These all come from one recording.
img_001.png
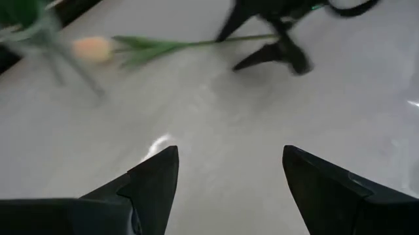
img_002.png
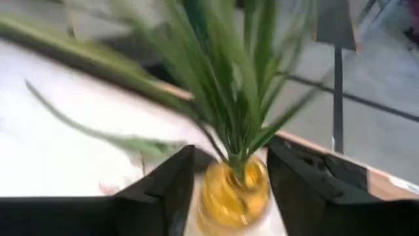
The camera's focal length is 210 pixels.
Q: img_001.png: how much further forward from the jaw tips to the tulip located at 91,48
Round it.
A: 23 cm
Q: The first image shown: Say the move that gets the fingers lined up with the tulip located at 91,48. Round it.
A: Left by 19 cm and up by 5 cm
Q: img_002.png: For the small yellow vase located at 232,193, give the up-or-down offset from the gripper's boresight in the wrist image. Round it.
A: Down by 5 cm
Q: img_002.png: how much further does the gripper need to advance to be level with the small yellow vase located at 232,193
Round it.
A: 3 cm
